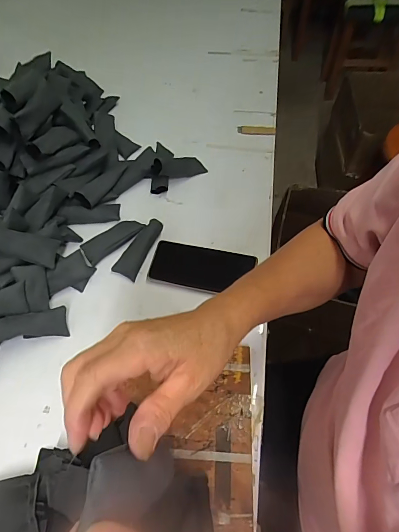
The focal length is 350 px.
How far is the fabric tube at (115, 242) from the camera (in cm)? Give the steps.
Edge pixels: (88, 260), (139, 222)
Actual size parallel to the image plane ≈ 10.4 cm
Size in the image = √((139 - 88)² + (260 - 222)²) = 64 px
Distance from the camera = focal length × actual size / size in the image = 350 × 10.4 / 64 = 56.9 cm
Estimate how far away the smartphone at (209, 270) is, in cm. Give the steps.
Edge pixels: (154, 252), (252, 269)
Actual size parallel to the image plane ≈ 15.3 cm
Size in the image = √((252 - 154)² + (269 - 252)²) = 99 px
Distance from the camera = focal length × actual size / size in the image = 350 × 15.3 / 99 = 54.1 cm
